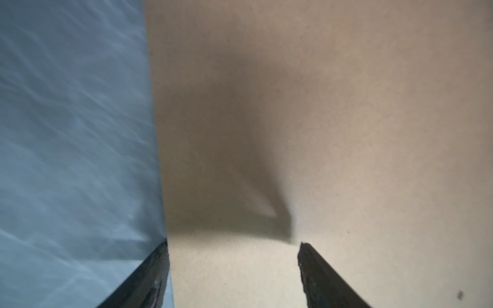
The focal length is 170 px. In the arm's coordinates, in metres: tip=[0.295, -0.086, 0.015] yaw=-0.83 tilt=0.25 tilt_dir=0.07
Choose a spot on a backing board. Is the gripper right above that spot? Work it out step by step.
Backing board: at (347, 107)
Going straight down, the gripper lands at: (234, 247)
Error right in the picture ≈ 0.056 m
Error up in the picture ≈ 0.073 m
Picture right, in the arm's axes = (cos(yaw), sin(yaw)) = (cos(-0.83), sin(-0.83)) = (0.675, -0.738)
Picture up, in the arm's axes = (-sin(yaw), cos(yaw)) = (0.738, 0.675)
Move = error right · picture right + error up · picture up = 0.056 · (0.675, -0.738) + 0.073 · (0.738, 0.675) = (0.092, 0.008) m
Target = tip + move = (0.295, -0.086) + (0.092, 0.008) = (0.387, -0.078) m
Distance to move = √(0.092² + 0.008²) = 0.092 m
Lined up (within 0.02 m)? 0.092 ≥ 0.02, so no
